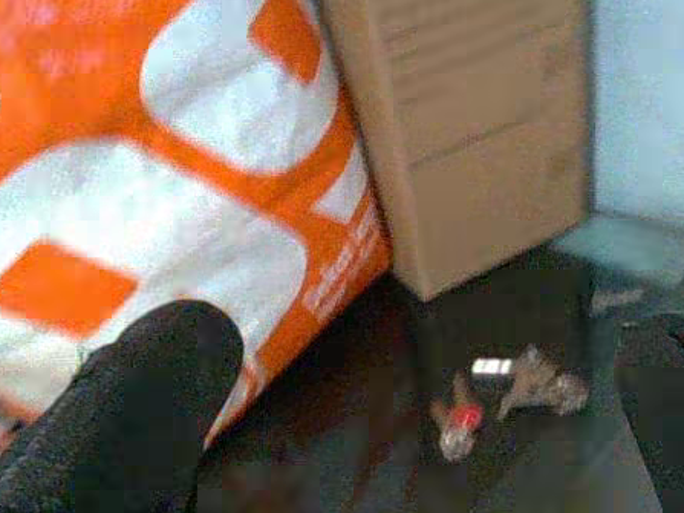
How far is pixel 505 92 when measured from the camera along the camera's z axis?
0.45 metres

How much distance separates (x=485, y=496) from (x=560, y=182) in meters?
0.28

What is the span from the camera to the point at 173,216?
36.3cm

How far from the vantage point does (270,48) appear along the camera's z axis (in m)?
0.38

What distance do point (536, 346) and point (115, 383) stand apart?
0.41 metres

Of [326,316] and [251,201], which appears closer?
[251,201]

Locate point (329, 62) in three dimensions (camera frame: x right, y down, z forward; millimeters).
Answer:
(-7, -130, 430)

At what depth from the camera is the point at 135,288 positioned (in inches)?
14.14

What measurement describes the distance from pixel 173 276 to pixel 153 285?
1.3 centimetres

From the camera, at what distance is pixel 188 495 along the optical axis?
8.2 centimetres

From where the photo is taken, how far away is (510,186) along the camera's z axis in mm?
495

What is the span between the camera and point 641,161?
21.15 inches

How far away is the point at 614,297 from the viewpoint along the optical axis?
0.46 m

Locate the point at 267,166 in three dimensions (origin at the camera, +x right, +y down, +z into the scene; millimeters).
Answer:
(-46, -55, 394)

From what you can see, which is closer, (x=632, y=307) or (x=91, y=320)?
(x=91, y=320)

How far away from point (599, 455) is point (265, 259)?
9.46 inches

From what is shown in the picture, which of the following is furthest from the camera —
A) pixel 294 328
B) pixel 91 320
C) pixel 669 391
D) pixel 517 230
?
pixel 517 230

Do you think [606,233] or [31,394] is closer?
[31,394]

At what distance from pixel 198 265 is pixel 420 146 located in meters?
0.17

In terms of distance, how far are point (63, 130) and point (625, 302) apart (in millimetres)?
387

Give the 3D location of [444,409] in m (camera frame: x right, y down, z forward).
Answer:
(0.070, 0.104, 0.415)

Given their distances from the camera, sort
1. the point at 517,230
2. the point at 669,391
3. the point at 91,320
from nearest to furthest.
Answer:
the point at 669,391
the point at 91,320
the point at 517,230

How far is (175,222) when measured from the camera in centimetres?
36.4
